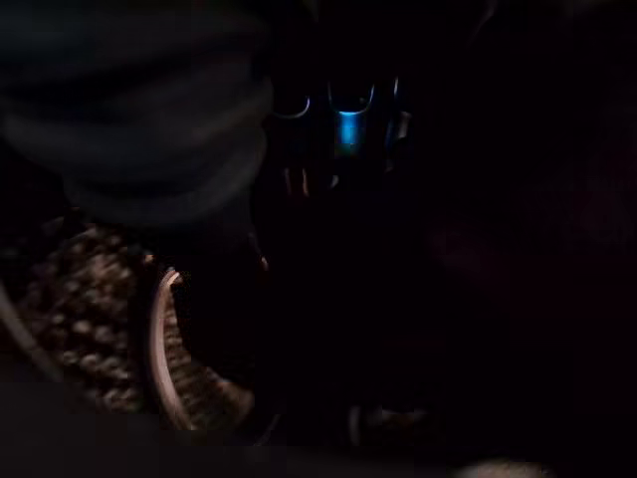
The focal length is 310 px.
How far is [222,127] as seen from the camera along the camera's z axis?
8.7 centimetres

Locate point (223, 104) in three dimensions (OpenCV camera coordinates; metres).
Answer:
(-0.021, -0.040, 0.083)

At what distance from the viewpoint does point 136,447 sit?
6.3 centimetres

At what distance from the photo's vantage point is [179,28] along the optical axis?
0.06 metres

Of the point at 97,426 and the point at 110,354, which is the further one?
the point at 110,354

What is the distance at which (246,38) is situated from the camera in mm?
74

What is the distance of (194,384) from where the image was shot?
444 mm

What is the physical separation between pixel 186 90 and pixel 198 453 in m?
0.08

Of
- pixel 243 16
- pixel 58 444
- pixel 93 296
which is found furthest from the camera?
pixel 93 296

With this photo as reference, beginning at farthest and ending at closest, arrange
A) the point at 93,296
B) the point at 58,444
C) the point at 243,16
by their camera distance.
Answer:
the point at 93,296 → the point at 243,16 → the point at 58,444

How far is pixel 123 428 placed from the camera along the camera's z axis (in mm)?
62

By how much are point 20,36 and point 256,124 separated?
0.205 feet

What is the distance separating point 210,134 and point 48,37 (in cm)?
4.7

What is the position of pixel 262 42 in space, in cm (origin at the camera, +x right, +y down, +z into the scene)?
(-1.0, -5.2, 7.7)

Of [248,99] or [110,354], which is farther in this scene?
[110,354]

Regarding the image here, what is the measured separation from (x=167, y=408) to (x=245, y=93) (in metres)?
0.45

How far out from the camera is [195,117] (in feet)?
0.27

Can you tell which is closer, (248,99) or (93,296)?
(248,99)

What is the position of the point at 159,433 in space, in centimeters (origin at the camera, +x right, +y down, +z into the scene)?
(-3.2, 4.0, 7.0)

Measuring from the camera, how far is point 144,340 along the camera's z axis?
0.41 metres

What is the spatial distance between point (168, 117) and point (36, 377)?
0.271 feet

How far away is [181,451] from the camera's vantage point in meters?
0.07
